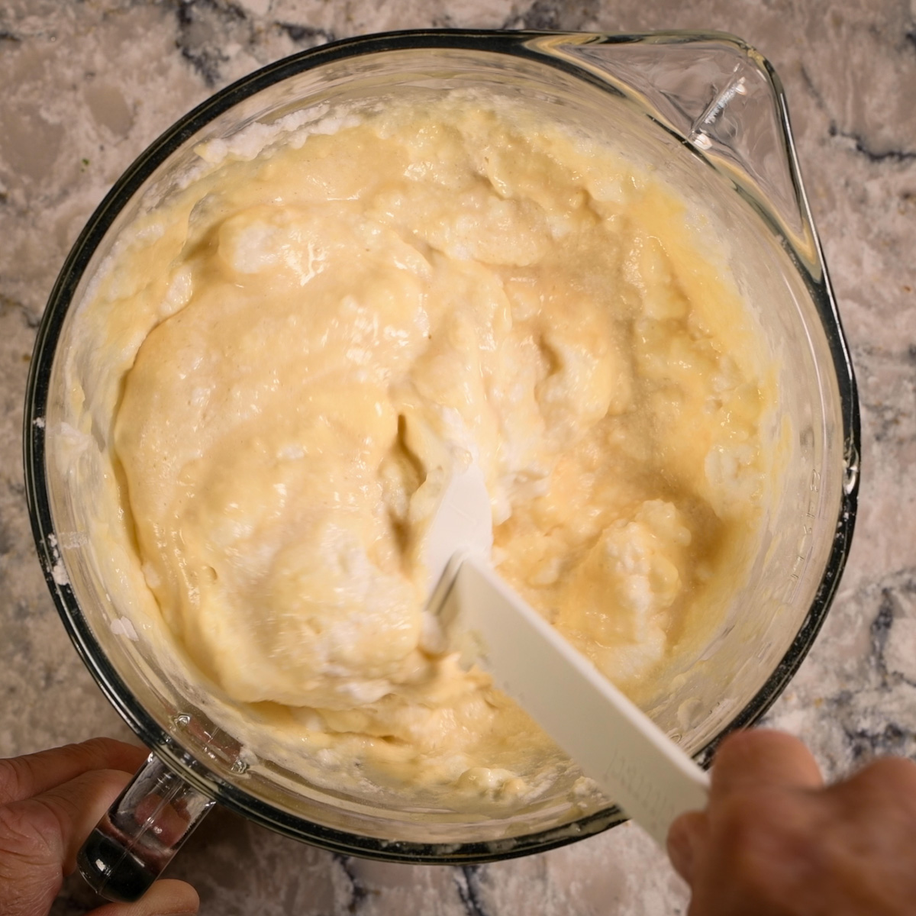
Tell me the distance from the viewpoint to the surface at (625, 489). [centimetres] That's 36.8 cm.
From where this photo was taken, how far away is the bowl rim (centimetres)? Looks like 31.1 cm.
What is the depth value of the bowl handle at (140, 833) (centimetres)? Depth: 31.7 cm.
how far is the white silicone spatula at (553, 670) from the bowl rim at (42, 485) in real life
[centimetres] I'd say 12.9 cm.
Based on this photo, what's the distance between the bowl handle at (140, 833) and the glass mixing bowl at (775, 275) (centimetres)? About 21.6 cm.
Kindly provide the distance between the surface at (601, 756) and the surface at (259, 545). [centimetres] approx 10.4 cm
